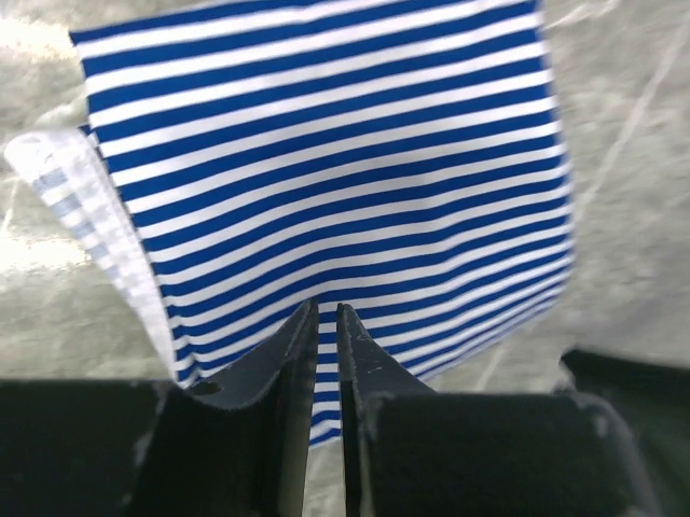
Q: Depth of pixel 638,331 from the viewer?
A: about 319 millimetres
Q: Which of pixel 440,113 and pixel 61,30 is at the front, depth-wise?
A: pixel 61,30
Q: does pixel 215,89 sit further than 220 millimetres away from the lens
A: no
Q: Is it pixel 341,299 or pixel 689,332 that's farther from the camera?
A: pixel 689,332
